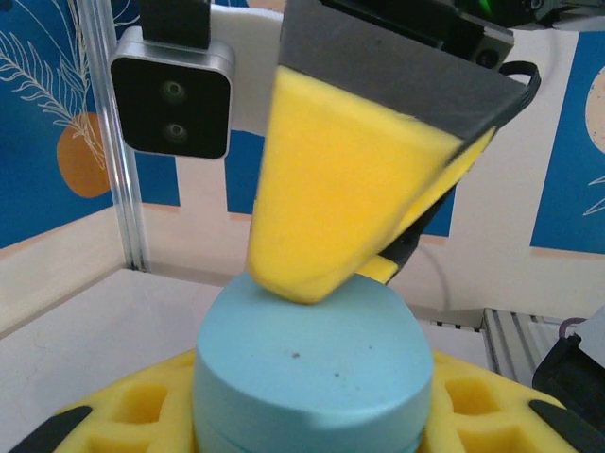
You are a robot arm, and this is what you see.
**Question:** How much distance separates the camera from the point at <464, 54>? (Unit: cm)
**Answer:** about 10.7 cm

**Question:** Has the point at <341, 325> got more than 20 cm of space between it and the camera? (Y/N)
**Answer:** N

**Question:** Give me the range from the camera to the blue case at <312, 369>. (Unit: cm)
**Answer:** about 5.4 cm

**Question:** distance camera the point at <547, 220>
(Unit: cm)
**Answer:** about 57.0 cm

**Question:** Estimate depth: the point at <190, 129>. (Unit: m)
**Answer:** about 0.142 m

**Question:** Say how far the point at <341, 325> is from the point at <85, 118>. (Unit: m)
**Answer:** about 0.786 m

